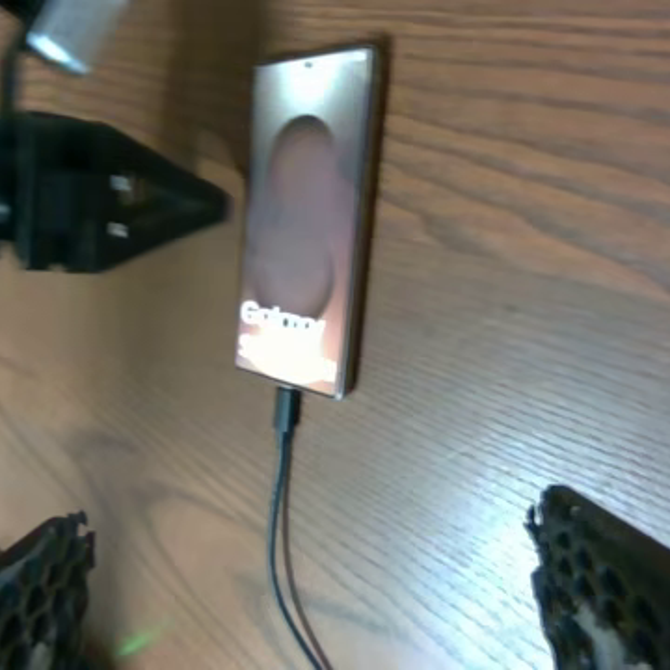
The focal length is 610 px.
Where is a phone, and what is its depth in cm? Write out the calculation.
Position in the image: (317, 90)
Edge pixels: (297, 385), (321, 53)
Size in the image = √((321 - 297)² + (385 - 53)²) = 333 px
True size ≈ 15.9 cm
Distance = focal length · true size / size in the image = 610 · 15.9 / 333 = 29.1 cm
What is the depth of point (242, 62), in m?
0.329
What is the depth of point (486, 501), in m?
0.252
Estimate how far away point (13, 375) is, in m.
0.539
